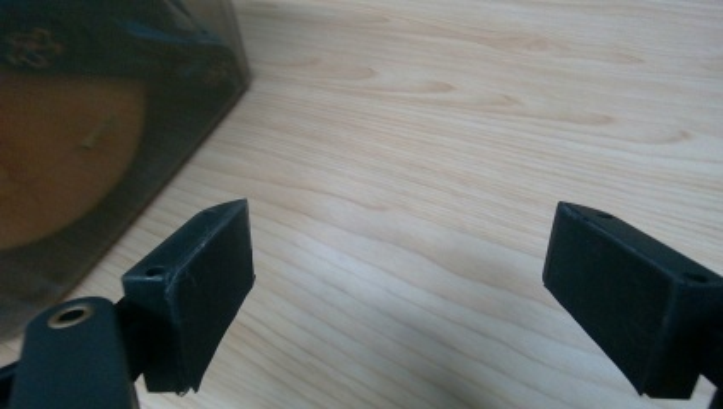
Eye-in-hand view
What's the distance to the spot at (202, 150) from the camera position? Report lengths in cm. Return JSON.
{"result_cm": 20.8}
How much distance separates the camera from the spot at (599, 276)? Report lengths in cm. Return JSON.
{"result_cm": 7.9}
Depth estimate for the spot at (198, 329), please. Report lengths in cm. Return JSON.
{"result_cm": 7.1}
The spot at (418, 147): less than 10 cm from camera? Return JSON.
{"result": false}
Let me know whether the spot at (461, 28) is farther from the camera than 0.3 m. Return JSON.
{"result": false}
